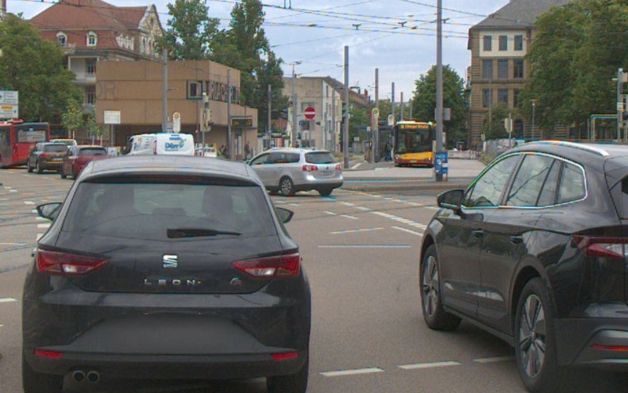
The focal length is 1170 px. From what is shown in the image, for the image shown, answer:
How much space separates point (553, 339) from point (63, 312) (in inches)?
122

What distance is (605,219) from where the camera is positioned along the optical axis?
7073 millimetres

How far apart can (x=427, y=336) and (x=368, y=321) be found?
35.8 inches

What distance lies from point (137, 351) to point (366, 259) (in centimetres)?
1030

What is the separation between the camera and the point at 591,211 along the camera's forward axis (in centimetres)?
730

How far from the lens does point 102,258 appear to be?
20.2ft

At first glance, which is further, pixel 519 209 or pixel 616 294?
pixel 519 209

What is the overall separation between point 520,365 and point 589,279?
2.06 m

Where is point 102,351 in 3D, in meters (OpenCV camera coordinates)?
(-1.13, 0.79, 6.26)

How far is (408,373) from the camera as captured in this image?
8246 millimetres

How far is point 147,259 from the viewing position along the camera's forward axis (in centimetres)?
630

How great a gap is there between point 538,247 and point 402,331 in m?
2.53

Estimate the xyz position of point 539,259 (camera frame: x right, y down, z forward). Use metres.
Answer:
(1.48, 0.40, 7.74)

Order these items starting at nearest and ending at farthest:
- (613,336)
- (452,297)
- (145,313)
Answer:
(145,313) → (613,336) → (452,297)

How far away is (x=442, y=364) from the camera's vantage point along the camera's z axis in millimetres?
8704

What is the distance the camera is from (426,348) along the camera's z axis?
9.37 metres

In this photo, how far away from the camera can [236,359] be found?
6.26 metres

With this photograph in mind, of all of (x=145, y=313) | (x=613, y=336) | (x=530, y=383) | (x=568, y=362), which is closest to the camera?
(x=145, y=313)

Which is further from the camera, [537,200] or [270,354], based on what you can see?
[537,200]

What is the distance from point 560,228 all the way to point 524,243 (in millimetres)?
667

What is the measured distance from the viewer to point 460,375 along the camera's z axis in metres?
8.27

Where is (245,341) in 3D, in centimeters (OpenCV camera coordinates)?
(-37, 73, 626)
